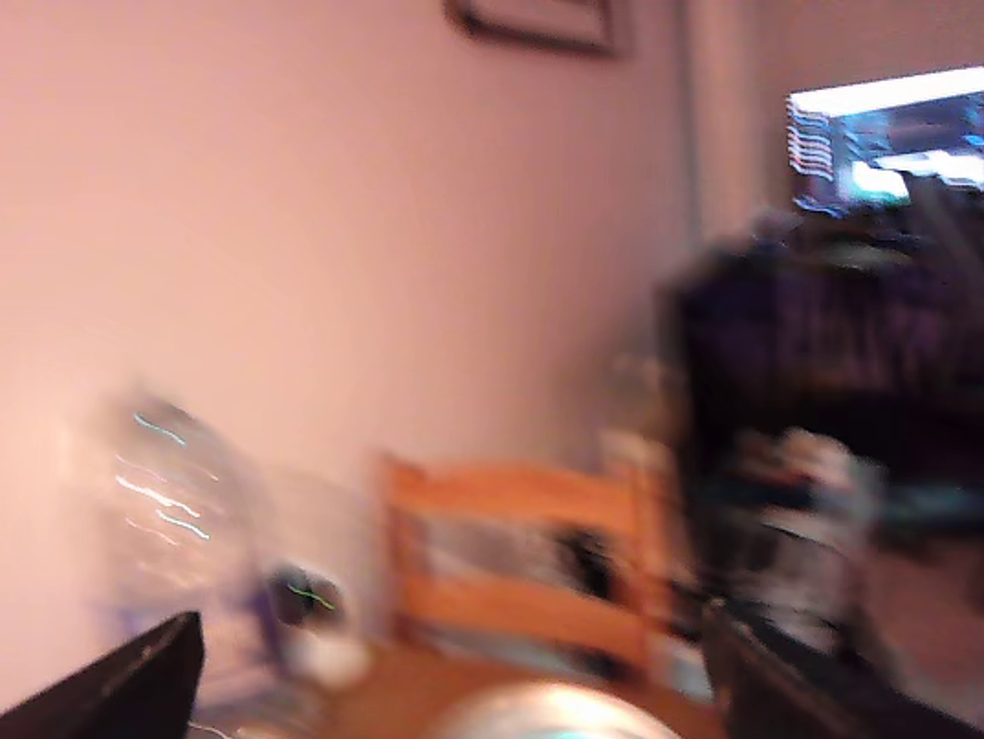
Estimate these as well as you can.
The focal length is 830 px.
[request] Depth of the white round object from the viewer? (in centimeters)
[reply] 85
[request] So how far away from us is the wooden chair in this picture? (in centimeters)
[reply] 83
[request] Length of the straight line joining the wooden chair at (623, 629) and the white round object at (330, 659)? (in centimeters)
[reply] 30
